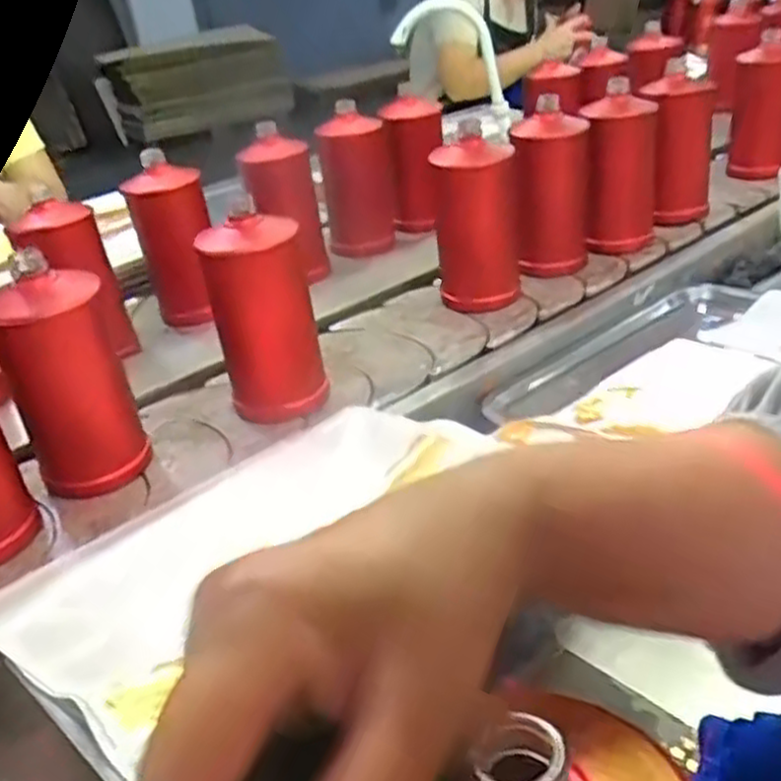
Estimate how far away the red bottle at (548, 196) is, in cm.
85.5
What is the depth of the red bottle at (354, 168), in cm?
100.1
